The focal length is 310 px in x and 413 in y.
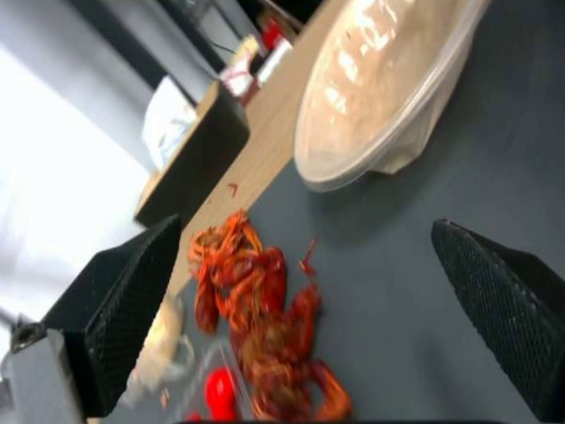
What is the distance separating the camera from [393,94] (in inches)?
10.97

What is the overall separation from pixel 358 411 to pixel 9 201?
73.2 centimetres

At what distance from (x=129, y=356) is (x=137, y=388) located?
44.1 centimetres

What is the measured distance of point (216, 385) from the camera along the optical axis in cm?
28.1

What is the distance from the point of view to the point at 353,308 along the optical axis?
24.3cm

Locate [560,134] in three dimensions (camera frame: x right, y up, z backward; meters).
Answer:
(0.170, 0.036, -0.187)

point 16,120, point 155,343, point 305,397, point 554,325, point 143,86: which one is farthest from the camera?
point 143,86

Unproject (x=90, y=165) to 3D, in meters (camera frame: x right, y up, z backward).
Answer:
(-0.356, 0.064, -0.561)

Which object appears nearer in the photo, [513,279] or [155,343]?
[513,279]

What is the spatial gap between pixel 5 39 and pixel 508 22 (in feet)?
2.310

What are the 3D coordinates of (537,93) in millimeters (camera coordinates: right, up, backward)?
(172, 60, -207)

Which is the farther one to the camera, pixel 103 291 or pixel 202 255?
pixel 202 255

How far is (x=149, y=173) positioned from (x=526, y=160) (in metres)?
0.625

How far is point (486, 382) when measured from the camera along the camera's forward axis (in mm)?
163

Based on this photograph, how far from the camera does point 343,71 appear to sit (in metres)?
0.297

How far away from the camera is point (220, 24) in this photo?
1518 millimetres

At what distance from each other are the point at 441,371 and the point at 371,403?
1.89 inches

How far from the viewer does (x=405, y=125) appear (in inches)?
7.65

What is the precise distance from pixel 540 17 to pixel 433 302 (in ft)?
0.598

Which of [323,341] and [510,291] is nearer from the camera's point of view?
[510,291]

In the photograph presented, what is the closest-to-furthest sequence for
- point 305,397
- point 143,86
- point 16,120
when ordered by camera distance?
1. point 305,397
2. point 16,120
3. point 143,86

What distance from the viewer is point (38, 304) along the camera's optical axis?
73.5 cm

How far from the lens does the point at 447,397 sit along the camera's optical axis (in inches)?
6.83
